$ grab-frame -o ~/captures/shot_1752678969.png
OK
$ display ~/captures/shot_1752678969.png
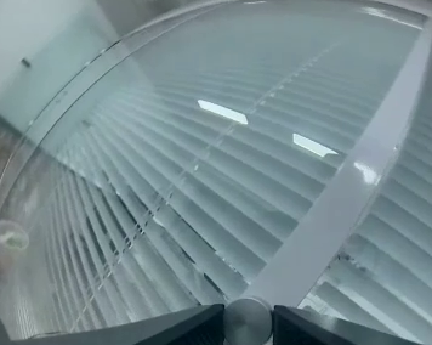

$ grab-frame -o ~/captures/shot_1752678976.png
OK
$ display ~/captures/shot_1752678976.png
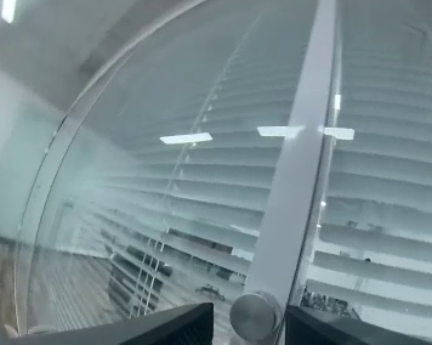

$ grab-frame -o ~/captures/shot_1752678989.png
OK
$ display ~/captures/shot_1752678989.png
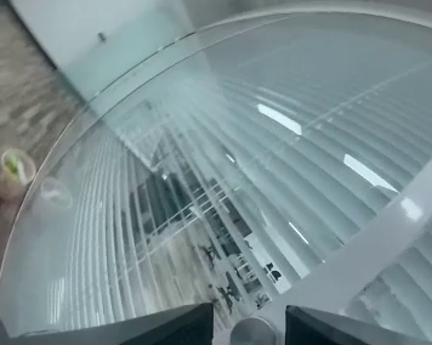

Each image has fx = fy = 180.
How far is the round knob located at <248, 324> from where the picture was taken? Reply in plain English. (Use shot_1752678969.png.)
Judging by eye, the round knob located at <248, 324> is 7.8 centimetres from the camera.
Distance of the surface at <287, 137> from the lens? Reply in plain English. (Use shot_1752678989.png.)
The z-distance from the camera to the surface at <287, 137> is 23.3 centimetres.
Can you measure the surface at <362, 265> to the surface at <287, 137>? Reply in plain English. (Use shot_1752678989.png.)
The 3D distance between the surface at <362, 265> and the surface at <287, 137> comes to 18.1 centimetres.
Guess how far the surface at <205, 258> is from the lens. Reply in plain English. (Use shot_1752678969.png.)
Along the camera's viewing axis, the surface at <205, 258> is 14.8 centimetres out.
